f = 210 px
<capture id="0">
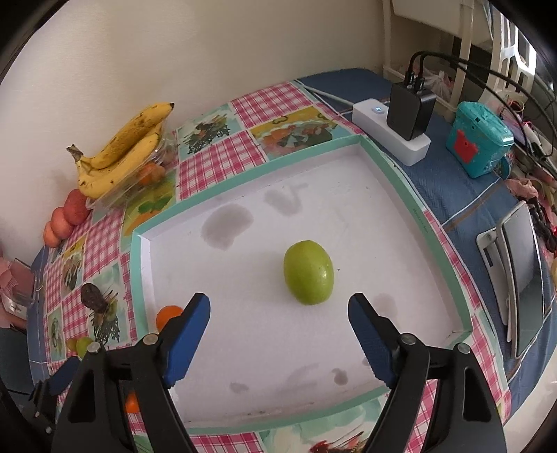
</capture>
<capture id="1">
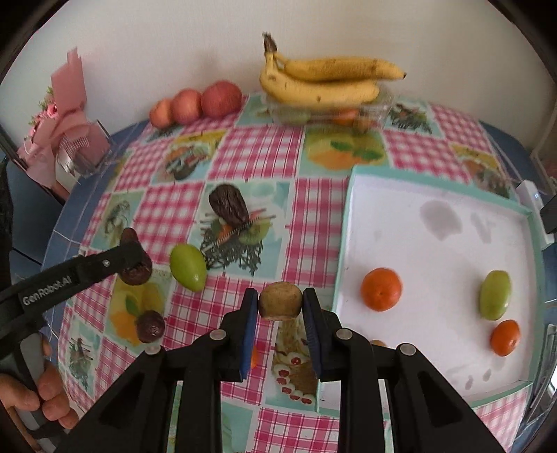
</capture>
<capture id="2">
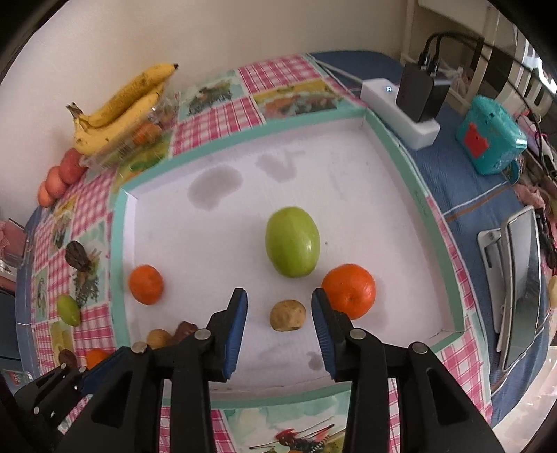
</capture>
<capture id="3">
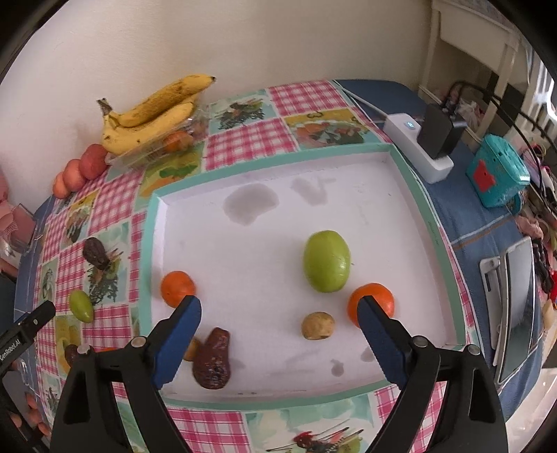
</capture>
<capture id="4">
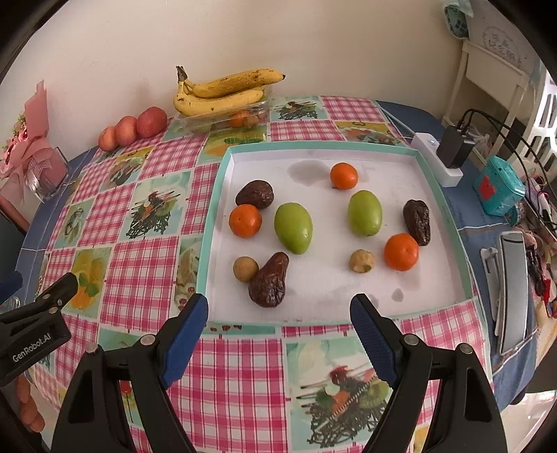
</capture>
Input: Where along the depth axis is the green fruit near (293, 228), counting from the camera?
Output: 20.5 cm
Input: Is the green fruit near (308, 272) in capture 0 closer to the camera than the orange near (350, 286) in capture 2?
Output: No
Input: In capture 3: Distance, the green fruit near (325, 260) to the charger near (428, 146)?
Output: 20.4 cm
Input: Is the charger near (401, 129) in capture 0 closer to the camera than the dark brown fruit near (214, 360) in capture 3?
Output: No
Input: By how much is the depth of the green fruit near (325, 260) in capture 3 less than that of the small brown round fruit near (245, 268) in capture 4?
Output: 4.1 cm
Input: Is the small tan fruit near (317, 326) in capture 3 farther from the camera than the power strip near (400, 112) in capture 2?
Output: No
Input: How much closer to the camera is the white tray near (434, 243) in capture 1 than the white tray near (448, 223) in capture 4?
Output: 3.0 cm
